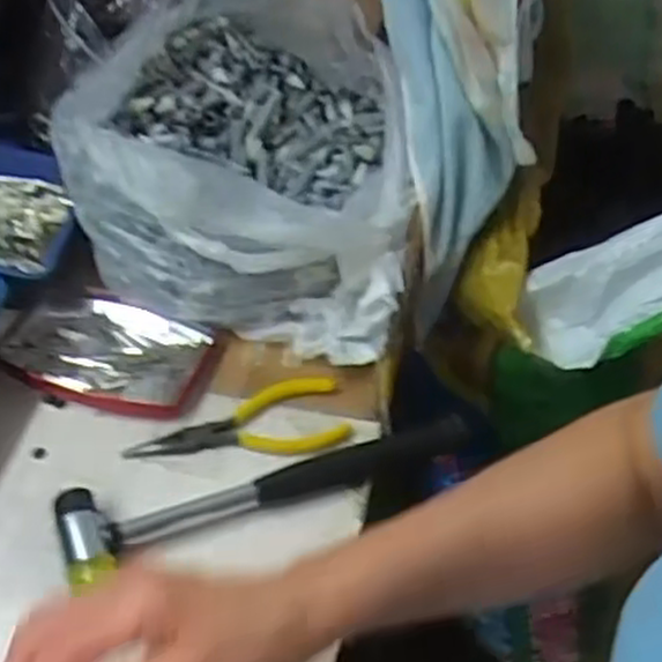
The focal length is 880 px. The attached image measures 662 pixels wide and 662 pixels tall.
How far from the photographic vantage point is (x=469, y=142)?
532mm

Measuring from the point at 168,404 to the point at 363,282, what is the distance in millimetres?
142

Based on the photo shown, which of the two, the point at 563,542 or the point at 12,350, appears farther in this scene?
the point at 12,350

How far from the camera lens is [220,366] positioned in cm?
54.2

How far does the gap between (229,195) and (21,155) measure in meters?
0.201

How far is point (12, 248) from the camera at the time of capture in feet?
1.869

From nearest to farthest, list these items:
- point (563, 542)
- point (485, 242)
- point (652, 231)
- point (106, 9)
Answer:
point (563, 542) < point (652, 231) < point (485, 242) < point (106, 9)

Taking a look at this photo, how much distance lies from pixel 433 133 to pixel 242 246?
13.8 cm

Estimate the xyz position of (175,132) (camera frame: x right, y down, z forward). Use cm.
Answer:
(-10.5, -13.3, 58.9)

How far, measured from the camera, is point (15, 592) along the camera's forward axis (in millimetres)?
445

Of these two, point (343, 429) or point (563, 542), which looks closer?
point (563, 542)

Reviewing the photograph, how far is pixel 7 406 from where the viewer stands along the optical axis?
1.701 ft

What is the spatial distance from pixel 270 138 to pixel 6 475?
281mm

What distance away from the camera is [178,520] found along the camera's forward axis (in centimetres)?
46.1

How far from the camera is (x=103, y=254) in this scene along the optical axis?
0.565 m

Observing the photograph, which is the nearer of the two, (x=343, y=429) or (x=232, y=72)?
(x=343, y=429)

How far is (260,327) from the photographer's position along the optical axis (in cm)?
56.3

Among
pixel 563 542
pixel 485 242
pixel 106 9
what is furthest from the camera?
pixel 106 9

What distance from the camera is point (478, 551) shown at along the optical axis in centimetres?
37.4

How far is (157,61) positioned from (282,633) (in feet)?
1.359

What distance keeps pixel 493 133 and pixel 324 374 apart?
18.2cm

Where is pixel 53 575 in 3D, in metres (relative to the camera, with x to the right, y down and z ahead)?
(-0.143, 0.126, 0.456)

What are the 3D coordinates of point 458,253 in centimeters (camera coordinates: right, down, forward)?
(8.2, -5.0, 56.6)
